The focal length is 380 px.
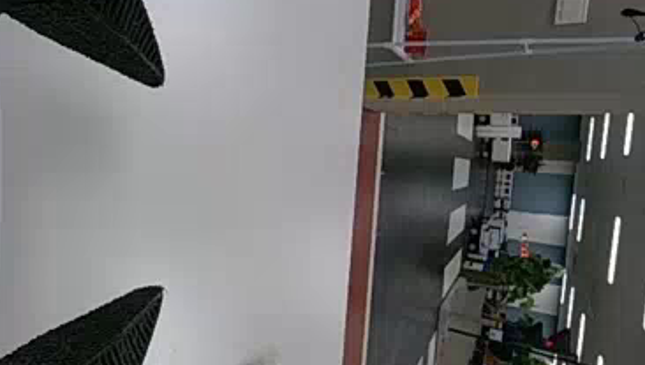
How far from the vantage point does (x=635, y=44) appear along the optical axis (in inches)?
62.36

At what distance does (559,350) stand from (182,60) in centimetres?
699.0

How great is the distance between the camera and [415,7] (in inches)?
71.23

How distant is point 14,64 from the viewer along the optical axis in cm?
19.5

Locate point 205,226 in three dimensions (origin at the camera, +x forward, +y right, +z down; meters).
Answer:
(0.326, -0.101, 0.038)

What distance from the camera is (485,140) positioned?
9.651 metres

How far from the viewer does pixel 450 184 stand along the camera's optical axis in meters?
6.094

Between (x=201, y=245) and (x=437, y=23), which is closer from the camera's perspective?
(x=201, y=245)

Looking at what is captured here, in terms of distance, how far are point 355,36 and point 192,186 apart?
1.176 feet

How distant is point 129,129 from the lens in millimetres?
255

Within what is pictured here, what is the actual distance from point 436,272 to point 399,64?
437.3 centimetres

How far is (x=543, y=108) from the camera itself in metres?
2.236

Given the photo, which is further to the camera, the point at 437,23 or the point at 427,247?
the point at 427,247

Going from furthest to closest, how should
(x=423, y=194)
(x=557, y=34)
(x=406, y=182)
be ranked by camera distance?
(x=423, y=194), (x=406, y=182), (x=557, y=34)

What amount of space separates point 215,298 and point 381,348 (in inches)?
144.73

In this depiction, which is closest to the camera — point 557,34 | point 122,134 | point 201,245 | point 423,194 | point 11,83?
point 11,83

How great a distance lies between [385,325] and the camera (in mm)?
3693

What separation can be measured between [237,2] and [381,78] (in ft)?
6.201

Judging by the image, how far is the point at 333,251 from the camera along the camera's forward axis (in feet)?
1.831

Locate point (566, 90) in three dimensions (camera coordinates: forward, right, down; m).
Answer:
(1.752, 1.117, -0.420)

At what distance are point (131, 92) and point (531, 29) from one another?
2.006 meters

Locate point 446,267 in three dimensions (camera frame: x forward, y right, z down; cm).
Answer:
(655.0, 212.6, 145.2)

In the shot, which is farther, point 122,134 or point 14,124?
point 122,134
